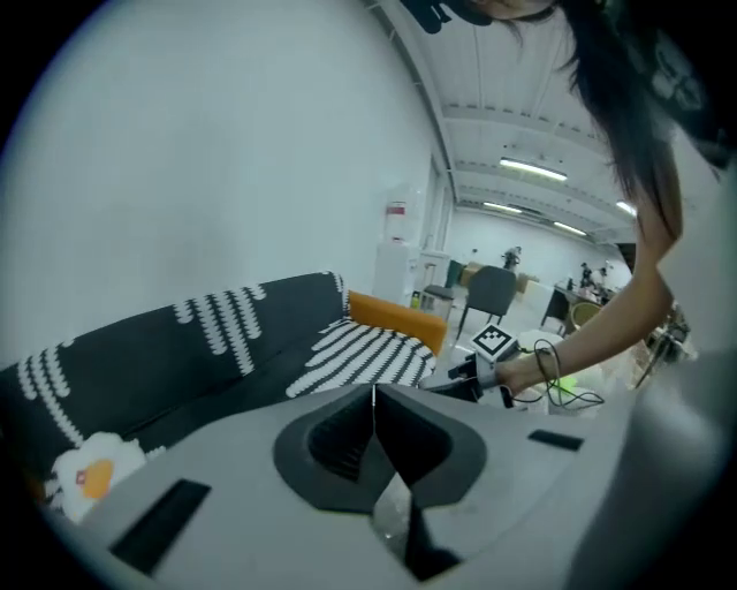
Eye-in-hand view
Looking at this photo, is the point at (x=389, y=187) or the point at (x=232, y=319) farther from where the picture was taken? the point at (x=389, y=187)
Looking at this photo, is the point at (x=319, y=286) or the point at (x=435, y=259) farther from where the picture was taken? the point at (x=435, y=259)
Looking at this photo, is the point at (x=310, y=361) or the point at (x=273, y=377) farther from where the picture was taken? the point at (x=310, y=361)
